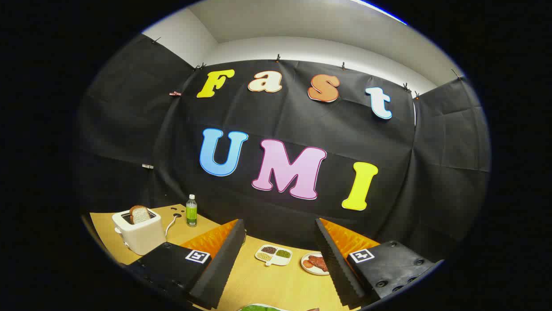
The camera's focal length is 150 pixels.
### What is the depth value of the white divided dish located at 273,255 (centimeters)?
About 50.8cm

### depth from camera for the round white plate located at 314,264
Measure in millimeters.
About 446mm

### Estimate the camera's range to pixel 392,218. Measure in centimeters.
About 59.7cm

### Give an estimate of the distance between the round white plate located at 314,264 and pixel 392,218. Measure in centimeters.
About 58.6cm

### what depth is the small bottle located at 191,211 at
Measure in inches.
About 24.5in

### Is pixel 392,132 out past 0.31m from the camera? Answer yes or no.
Yes

